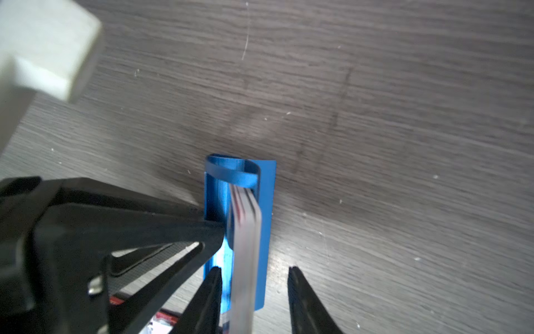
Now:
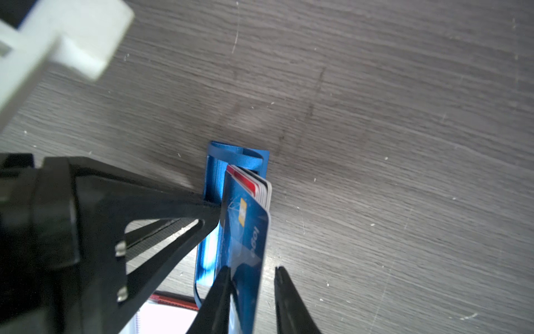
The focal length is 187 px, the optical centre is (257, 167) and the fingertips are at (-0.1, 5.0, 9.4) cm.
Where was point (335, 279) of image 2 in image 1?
[368, 320]
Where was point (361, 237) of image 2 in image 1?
[402, 273]
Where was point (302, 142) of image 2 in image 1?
[324, 157]
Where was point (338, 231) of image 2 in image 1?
[372, 264]
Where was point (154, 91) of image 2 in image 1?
[163, 106]
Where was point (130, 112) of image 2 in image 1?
[141, 128]
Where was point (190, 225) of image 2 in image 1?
[189, 248]
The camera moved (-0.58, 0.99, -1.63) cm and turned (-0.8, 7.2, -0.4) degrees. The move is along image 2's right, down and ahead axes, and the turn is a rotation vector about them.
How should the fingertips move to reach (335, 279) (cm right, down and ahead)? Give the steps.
Match in image 1: (368, 320)
Lens distortion: small
With the camera's turn undone = (368, 320) rotated by (0.8, -7.2, 0.4) degrees = (336, 307)
Disparity in y = 307 - 279 = 28 px
Pixels from centre = 307 - 167 = 140 px
Depth = (focal length * move down - pixels from centre * move ahead) / disparity = (187 * 0.99 - 140 * (-1.63)) / 28 = (185.13 - (-228.2)) / 28 = 413.33 / 28 = 14.8 cm
Right of the camera: about 6.2 cm
Down from the camera: about 8.2 cm
Offset = (right, down, depth) - fingertips = (6.2, 8.2, 14.8) - (-0.1, 5.0, 9.4) = (6.3, 3.2, 5.4) cm
Between the fingers? no
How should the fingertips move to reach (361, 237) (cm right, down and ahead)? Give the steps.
Match in image 1: (402, 273)
Lens distortion: small
With the camera's turn undone = (402, 273) rotated by (0.8, -7.2, 0.4) degrees = (366, 262)
Disparity in y = 262 - 237 = 25 px
Pixels from centre = 262 - 167 = 95 px
Depth = (focal length * move down - pixels from centre * move ahead) / disparity = (187 * 0.99 - 95 * (-1.63)) / 25 = (185.13 - (-154.85)) / 25 = 339.98 / 25 = 13.6 cm
Right of the camera: about 7.6 cm
Down from the camera: about 4.7 cm
Offset = (right, down, depth) - fingertips = (7.6, 4.7, 13.6) - (-0.1, 5.0, 9.4) = (7.7, -0.3, 4.2) cm
Between the fingers? no
